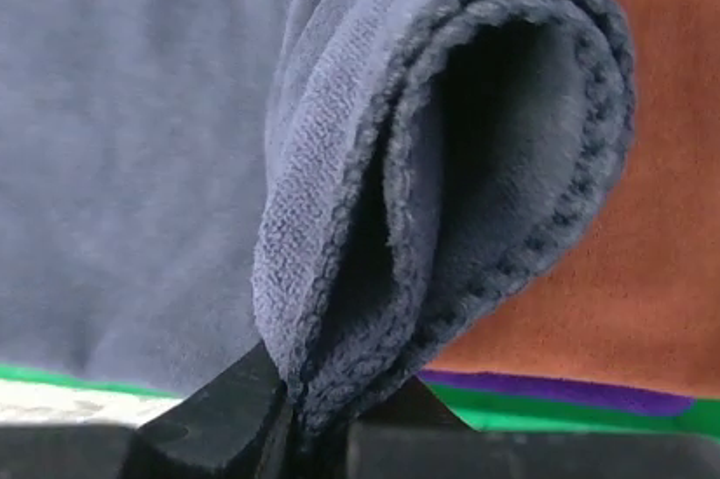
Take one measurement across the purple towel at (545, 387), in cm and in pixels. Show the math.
Actual size ≈ 10.4 cm
Endpoints: (435, 371), (687, 409)
Apparent size = √((687 - 435)² + (409 - 371)²) = 255 px
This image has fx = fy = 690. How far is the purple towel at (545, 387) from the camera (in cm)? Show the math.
Distance = focal length · actual size / apparent size = 690 · 10.4 / 255 = 28.1 cm
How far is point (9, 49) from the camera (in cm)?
22.0
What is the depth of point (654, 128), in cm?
23.3
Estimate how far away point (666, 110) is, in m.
0.231
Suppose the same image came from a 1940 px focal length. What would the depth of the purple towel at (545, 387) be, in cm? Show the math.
Distance = focal length · actual size / apparent size = 1940 · 10.4 / 255 = 79.1 cm
